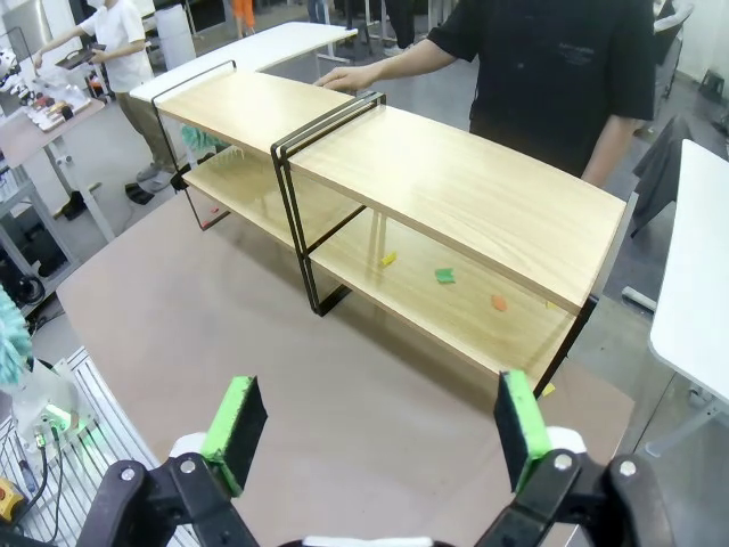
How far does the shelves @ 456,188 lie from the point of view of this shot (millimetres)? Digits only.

454

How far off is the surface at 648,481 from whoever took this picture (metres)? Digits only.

0.071

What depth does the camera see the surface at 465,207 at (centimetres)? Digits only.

43.2

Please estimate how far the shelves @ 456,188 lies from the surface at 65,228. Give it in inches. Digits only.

118.2

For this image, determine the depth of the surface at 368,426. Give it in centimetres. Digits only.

62.1

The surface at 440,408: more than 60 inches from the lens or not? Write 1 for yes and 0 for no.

0

